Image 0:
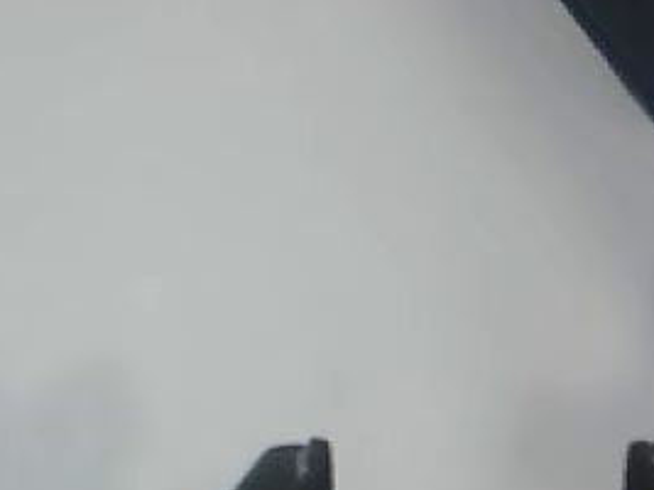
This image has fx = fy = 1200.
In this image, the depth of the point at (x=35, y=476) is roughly 30.0 cm.
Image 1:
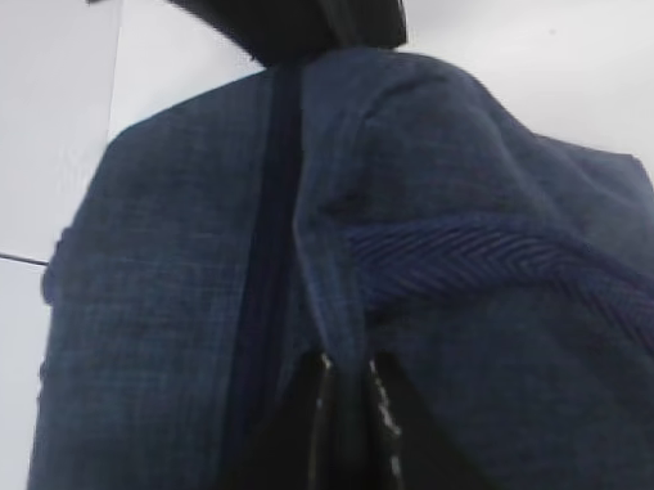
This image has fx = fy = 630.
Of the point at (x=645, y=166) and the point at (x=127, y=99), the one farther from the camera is the point at (x=127, y=99).
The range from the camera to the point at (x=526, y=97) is 28.7 cm.
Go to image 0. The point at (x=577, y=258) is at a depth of 34.1 cm.
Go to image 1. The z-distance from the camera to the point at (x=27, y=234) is 55.3 cm.
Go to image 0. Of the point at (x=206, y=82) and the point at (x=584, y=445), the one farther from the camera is the point at (x=206, y=82).
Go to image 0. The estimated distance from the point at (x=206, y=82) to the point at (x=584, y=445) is 16.0 cm.
